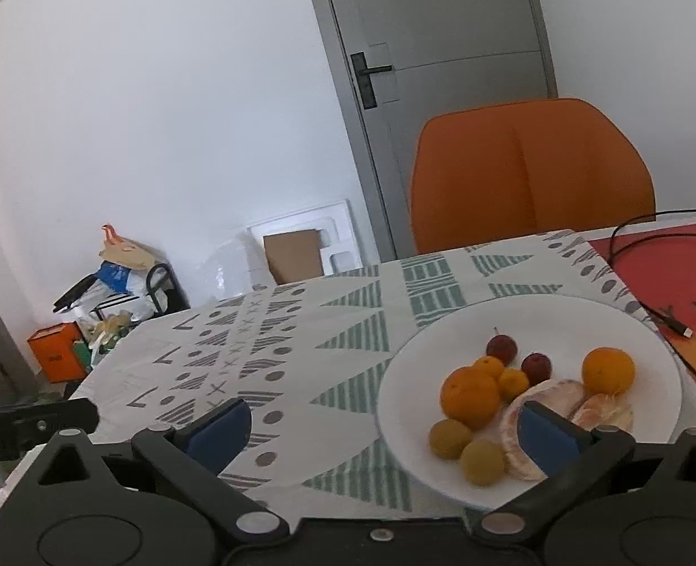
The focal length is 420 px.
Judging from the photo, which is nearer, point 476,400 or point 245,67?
point 476,400

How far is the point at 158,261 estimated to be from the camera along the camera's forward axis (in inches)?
74.64

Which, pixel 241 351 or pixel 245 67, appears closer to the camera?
pixel 241 351

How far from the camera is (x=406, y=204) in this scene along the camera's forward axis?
1.73 m

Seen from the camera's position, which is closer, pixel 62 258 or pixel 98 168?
pixel 98 168

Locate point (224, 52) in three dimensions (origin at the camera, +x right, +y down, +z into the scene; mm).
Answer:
(-535, -965, 1509)

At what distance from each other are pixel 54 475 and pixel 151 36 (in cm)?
199.5

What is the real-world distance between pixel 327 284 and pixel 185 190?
4.884 ft

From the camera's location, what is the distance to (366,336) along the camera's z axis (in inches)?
16.19

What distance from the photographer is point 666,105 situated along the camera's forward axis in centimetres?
75.9

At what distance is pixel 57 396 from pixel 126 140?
1580mm

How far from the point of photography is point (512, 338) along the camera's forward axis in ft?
1.01

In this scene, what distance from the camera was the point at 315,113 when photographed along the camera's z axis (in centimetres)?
160.1

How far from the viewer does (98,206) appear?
6.029 feet

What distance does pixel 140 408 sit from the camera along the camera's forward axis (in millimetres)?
400

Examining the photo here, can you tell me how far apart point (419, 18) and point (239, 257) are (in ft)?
4.00

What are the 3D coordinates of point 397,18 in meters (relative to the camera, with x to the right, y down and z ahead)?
(0.172, -1.042, 1.399)

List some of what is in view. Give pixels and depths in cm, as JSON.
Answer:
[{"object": "fruits", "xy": [559, 394], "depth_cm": 24.7}, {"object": "white plate", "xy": [655, 420], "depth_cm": 18.8}]
